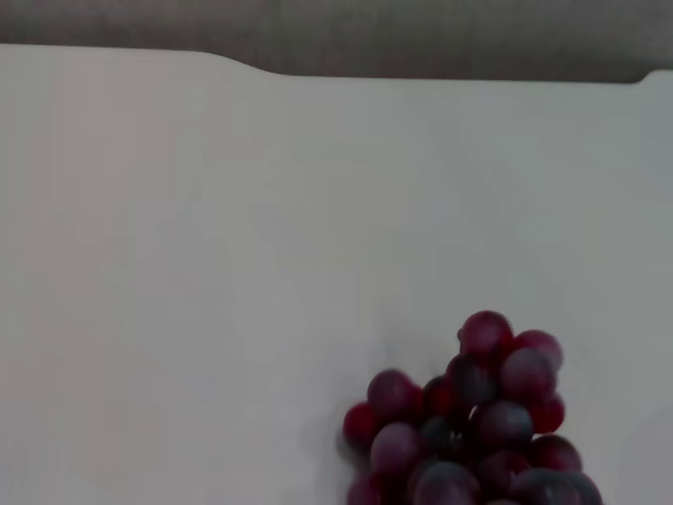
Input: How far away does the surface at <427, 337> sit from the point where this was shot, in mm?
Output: Approximately 278 millimeters.
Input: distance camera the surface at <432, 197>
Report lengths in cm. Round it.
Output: Roughly 35 centimeters.
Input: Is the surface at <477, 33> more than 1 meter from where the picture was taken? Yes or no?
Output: No.
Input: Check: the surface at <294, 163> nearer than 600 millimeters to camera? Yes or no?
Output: Yes.
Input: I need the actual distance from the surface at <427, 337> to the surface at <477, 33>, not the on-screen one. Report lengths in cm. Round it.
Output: Estimated: 28 centimeters.
